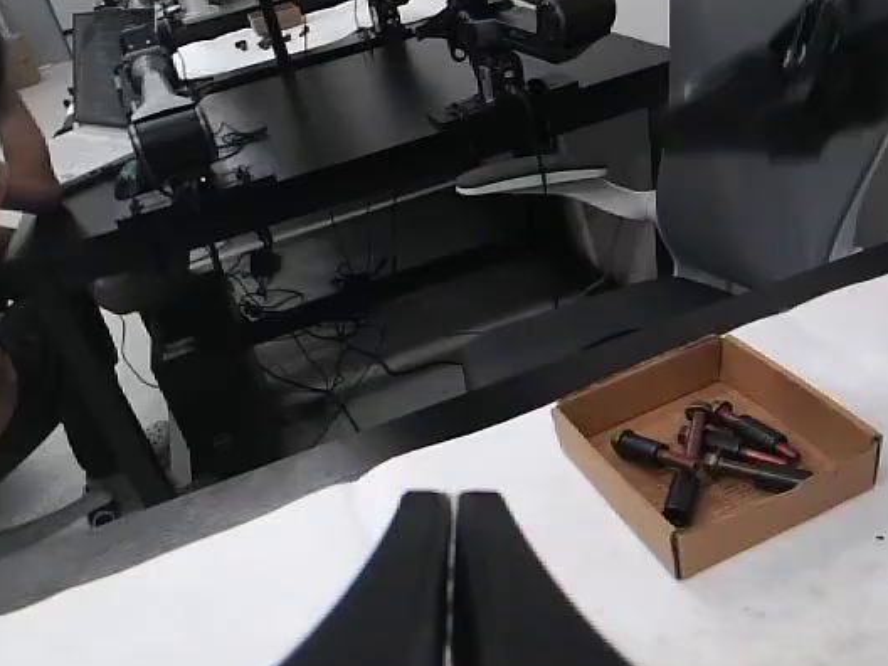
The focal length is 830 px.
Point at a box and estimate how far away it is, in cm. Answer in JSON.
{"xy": [745, 530], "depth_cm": 50.0}
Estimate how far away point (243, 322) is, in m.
2.195
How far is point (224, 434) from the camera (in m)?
1.753
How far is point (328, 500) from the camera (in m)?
0.632
